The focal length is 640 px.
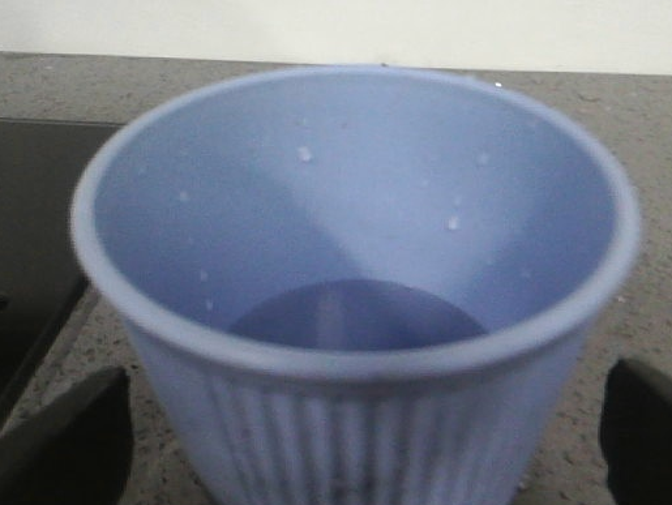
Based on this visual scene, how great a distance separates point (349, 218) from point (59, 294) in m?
0.13

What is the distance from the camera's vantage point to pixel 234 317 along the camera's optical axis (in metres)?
0.15

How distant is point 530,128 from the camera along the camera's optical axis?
0.12 meters

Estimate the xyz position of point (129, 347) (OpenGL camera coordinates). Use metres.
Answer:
(-0.068, -0.031, -0.218)

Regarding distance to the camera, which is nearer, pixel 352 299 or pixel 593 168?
pixel 593 168

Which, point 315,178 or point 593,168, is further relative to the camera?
point 315,178

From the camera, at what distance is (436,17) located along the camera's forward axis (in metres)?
0.38

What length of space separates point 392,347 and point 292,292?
28 mm

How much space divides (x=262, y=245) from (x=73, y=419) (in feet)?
0.20

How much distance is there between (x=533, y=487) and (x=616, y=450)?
6.8 centimetres

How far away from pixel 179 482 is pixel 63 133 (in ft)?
0.70

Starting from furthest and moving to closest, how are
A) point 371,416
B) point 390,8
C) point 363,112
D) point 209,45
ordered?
point 209,45 > point 390,8 > point 363,112 > point 371,416

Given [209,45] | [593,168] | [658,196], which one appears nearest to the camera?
[593,168]

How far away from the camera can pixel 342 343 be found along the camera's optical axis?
5.93 inches

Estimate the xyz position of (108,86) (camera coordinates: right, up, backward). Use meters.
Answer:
(-0.132, 0.097, -0.381)

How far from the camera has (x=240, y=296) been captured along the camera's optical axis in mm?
147

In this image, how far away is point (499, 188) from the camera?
128mm

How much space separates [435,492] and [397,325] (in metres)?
0.07

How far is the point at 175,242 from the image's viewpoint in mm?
124

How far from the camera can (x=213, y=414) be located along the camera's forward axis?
83 millimetres

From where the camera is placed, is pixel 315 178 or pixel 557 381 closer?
pixel 557 381

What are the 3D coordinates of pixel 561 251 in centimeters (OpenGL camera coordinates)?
(4.0, 0.0, -11.0)

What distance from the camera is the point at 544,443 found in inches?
7.25
